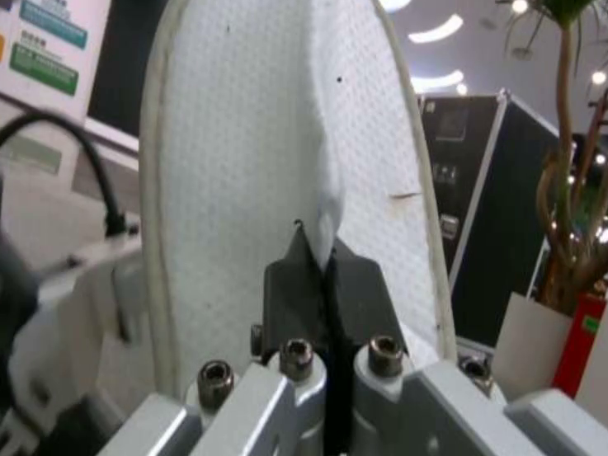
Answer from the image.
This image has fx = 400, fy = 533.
Given 0.8 metres, is the spot at 596,355 nearer the camera than that? (Y/N)
N
Where along the depth axis is the spot at 482,333, counting from the camera (m)?
approx. 2.80 metres
What distance separates the spot at 471,300 from the spot at 596,355 (m)?
approx. 1.20 metres
Could you estimate how much farther the spot at 471,300 is from the camera than the spot at 573,299 (m)?
approx. 0.86 metres
How far is the spot at 591,243 from where the picture was taken (m)?
approx. 1.74 metres
From the camera's viewpoint, is the spot at 523,338 closer in than the spot at 573,373? (Y/N)
N
Estimate, in the real 3D scene, the distance from the spot at 573,373 to the spot at 523,338. Report lengths in m.
approx. 0.29 metres
Estimate the true distance between the spot at 482,333 and the spot at 591,243. Report lengths in m.
approx. 1.18 metres
